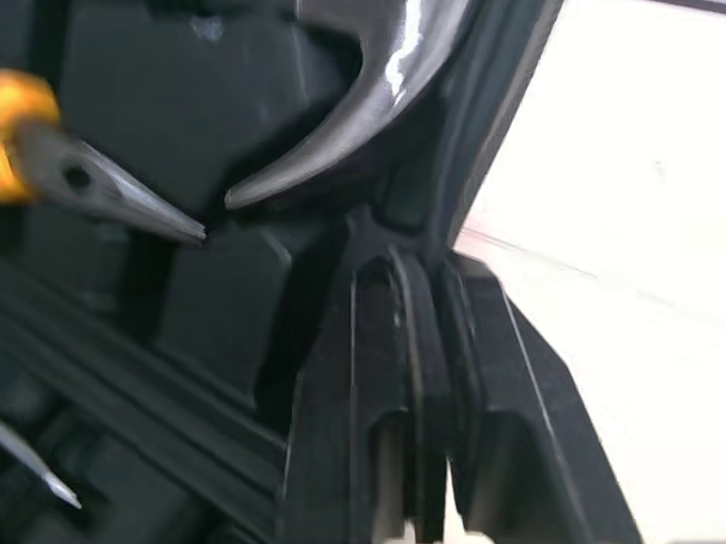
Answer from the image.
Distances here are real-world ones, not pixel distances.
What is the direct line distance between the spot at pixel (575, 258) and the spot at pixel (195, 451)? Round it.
17 cm
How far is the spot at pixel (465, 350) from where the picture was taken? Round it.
6 cm
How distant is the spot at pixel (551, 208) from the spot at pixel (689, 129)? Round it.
11 cm
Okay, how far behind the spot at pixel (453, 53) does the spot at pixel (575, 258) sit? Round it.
12 cm
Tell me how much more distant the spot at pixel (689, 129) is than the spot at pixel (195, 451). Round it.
15 cm
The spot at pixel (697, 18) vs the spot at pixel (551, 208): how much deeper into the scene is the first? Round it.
5 cm
